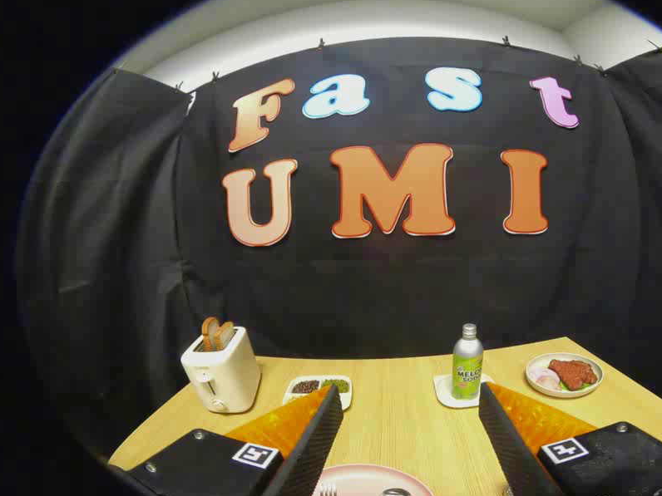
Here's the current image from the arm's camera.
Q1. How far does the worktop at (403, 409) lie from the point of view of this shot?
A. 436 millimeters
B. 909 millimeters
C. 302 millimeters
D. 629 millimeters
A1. A

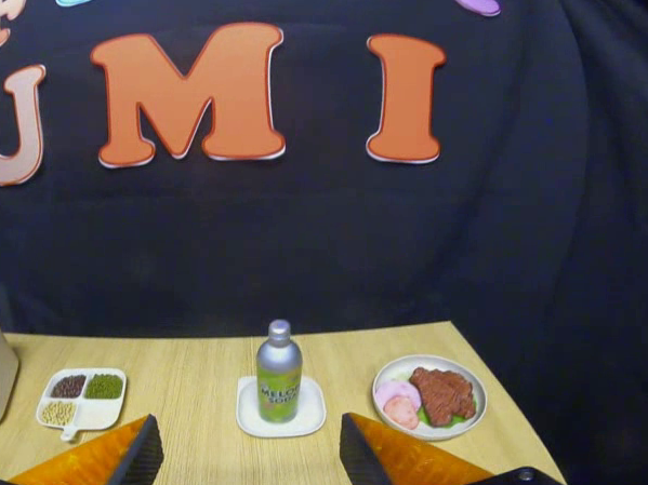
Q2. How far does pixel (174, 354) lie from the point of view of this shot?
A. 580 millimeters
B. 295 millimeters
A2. A

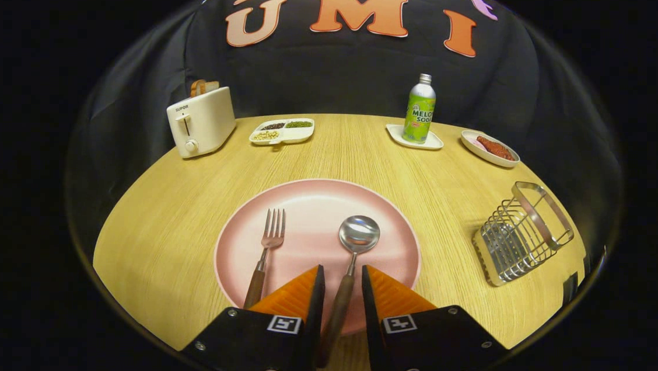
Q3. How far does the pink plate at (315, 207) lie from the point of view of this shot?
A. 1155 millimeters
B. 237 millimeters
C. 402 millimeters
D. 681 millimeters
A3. B

